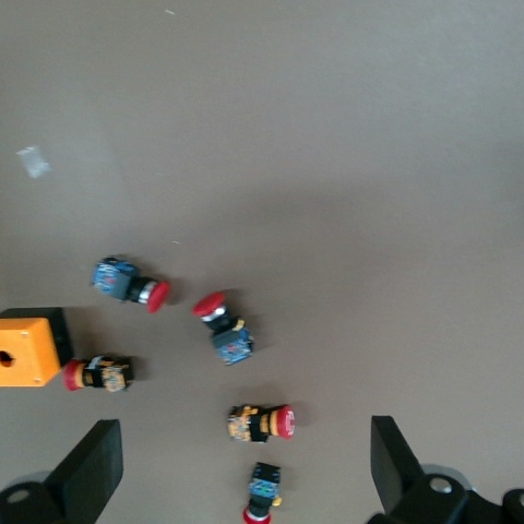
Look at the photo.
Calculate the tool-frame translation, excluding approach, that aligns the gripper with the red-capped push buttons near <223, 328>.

4.8 cm left, 3.3 cm down

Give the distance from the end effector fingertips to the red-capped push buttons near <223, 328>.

about 31.3 cm

